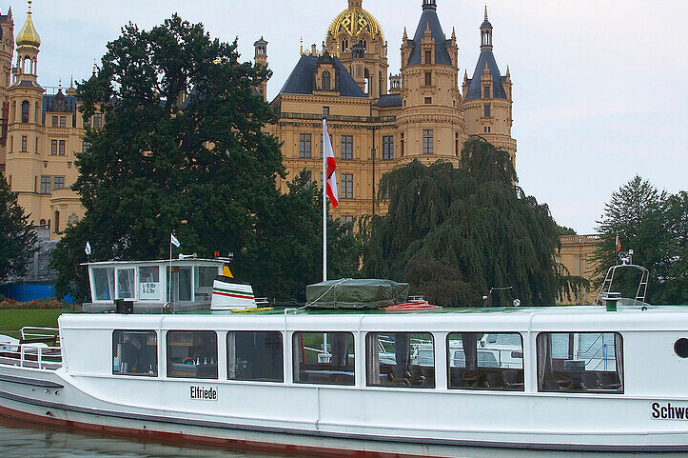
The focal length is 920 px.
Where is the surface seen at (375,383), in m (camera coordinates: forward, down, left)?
(15.34, 2.57, -0.53)

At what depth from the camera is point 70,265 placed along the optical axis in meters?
33.5

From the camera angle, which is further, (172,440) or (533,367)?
(172,440)

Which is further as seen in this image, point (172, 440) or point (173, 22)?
point (173, 22)

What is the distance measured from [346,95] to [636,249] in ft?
120

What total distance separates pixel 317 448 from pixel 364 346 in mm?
2000

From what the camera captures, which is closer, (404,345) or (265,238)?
(404,345)

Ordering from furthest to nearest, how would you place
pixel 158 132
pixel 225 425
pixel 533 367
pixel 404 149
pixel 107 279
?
1. pixel 404 149
2. pixel 158 132
3. pixel 107 279
4. pixel 225 425
5. pixel 533 367

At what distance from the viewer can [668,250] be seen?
40.7m

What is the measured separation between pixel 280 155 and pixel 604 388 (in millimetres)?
24687

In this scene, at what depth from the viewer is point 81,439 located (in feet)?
60.8

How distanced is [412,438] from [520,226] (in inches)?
938

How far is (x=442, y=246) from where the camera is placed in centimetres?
3676

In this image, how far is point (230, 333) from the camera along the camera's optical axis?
1687 centimetres

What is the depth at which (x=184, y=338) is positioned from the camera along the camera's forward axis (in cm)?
1758

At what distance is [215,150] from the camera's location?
34798 millimetres

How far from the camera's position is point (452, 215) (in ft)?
123

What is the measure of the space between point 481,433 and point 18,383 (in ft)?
36.5

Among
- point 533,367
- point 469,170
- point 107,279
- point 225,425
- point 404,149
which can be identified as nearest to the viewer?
point 533,367

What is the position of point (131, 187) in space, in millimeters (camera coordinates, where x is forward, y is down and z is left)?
(32329, -1469, 7396)

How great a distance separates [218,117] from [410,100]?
38.3 meters

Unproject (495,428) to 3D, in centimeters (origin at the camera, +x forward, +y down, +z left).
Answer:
(1416, 308, -234)

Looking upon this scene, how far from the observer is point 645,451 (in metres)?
13.1
